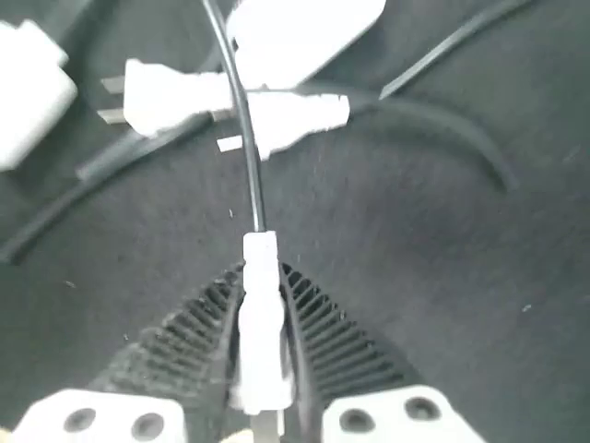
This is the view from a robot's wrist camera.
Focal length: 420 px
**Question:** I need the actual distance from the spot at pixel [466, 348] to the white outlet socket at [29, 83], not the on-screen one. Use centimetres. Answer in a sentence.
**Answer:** The vector from the spot at pixel [466, 348] to the white outlet socket at [29, 83] has a length of 21.3 centimetres.

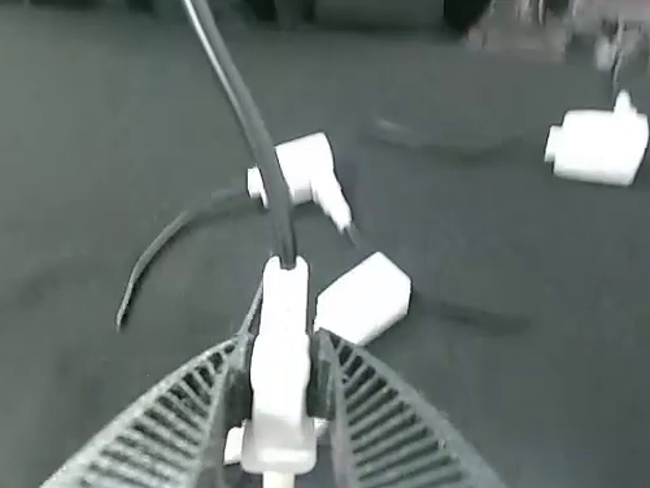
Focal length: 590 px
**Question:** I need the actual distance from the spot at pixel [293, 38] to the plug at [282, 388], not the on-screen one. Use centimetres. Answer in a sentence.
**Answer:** The vector from the spot at pixel [293, 38] to the plug at [282, 388] has a length of 40.8 centimetres.

